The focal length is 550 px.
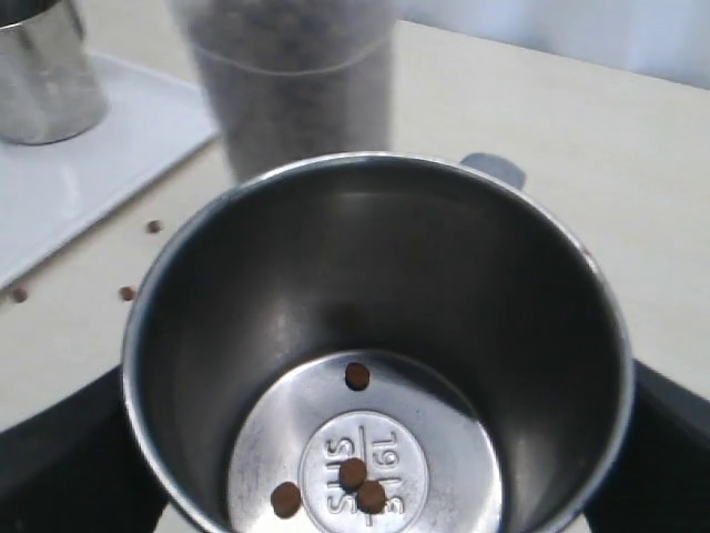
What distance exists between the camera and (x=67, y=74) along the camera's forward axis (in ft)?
1.173

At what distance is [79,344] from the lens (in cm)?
27.1

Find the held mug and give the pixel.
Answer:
(377,278)

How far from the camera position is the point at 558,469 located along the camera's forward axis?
3.67 inches

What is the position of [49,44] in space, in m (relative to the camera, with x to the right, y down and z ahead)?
(-0.187, -0.123, 0.339)

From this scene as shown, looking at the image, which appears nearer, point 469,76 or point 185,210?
point 185,210

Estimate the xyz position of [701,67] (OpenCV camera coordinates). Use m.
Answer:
(0.281, -0.144, 0.446)

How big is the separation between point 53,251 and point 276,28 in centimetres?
21.5

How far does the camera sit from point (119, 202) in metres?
0.339

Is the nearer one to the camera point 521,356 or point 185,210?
point 521,356

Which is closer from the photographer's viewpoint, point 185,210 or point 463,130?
point 185,210

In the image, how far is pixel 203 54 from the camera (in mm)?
187

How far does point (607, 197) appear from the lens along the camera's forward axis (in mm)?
364

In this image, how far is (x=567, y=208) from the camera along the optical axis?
1.166 ft

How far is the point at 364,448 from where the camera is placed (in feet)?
0.397

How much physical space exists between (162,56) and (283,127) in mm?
343

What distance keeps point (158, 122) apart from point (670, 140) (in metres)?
0.381

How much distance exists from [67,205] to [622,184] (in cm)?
35.9
